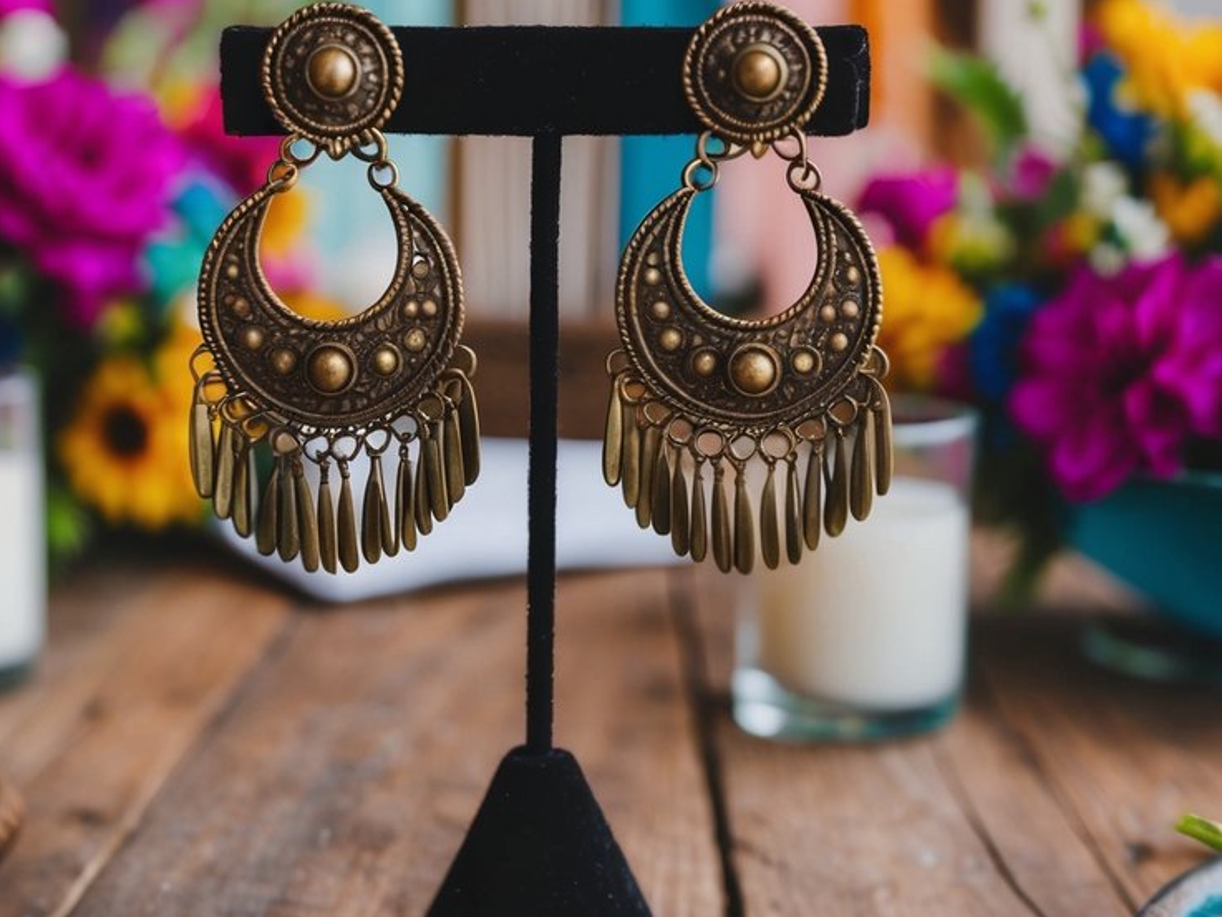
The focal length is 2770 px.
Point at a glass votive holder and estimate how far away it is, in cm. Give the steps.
Location: (868, 604)
Endpoints: (791, 737), (977, 415)
Size in the image = sqrt((977 - 791)**2 + (737 - 415)**2) = 372 px
Physical size ~ 6.8 cm
Distance = focal length * physical size / size in the image = 2770 * 6.8 / 372 = 50.6 cm
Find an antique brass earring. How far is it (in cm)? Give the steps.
Location: (344, 362)
Endpoints: (332, 4), (332, 572)
Size in the image = 572 - 4 = 568 px
Physical size ~ 8.0 cm
Distance = focal length * physical size / size in the image = 2770 * 8.0 / 568 = 39.0 cm
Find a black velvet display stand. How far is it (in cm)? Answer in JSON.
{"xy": [543, 801], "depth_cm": 39.7}
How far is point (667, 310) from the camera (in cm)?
38.5
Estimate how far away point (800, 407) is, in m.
0.39
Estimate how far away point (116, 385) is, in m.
0.60
